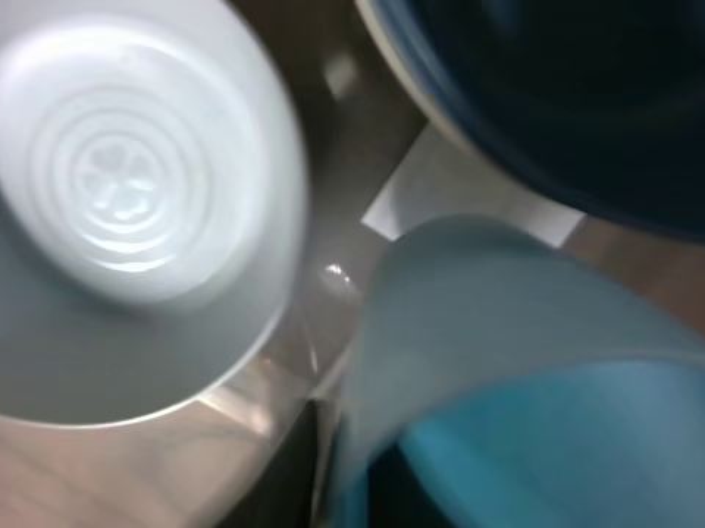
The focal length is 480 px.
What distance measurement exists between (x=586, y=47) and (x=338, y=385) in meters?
0.15

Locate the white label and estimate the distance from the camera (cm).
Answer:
[460, 206], 18.6 cm

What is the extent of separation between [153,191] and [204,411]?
0.10m

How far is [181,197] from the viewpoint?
0.514ft

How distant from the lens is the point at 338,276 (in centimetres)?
19.2

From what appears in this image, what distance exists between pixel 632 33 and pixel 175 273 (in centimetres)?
17.1

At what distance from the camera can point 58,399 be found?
12.9cm

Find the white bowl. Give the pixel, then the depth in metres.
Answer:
(105, 175), 0.153 metres

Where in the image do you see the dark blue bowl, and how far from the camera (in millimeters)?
[607, 101], 156 millimeters

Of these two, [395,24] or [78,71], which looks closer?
[395,24]

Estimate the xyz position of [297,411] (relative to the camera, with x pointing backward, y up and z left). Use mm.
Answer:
(-207, -64, 24)

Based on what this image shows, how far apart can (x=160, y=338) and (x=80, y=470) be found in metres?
0.10

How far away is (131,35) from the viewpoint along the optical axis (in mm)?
141

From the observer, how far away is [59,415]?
125mm

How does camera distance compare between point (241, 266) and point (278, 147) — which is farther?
point (241, 266)

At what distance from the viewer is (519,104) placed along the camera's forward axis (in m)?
0.15

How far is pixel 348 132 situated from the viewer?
0.18 m

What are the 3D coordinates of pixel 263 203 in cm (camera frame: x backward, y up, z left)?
(-15.4, 2.0, 2.9)

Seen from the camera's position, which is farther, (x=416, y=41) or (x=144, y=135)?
(x=144, y=135)

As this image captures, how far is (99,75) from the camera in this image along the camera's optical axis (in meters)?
0.14

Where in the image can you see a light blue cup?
[533, 338]
